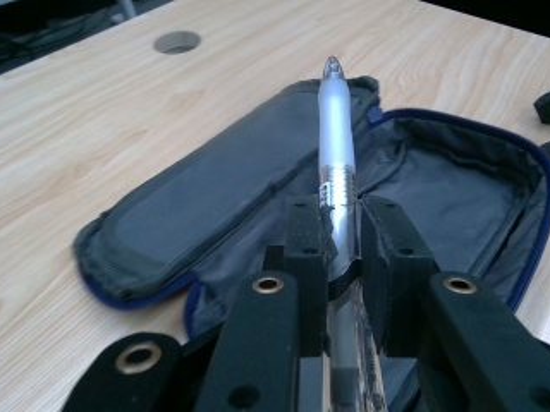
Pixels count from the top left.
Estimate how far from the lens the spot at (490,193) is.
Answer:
22.6 cm
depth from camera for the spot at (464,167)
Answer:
24.6 cm
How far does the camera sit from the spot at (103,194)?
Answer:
27.0 cm
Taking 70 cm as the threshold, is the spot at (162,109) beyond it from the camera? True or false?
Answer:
False
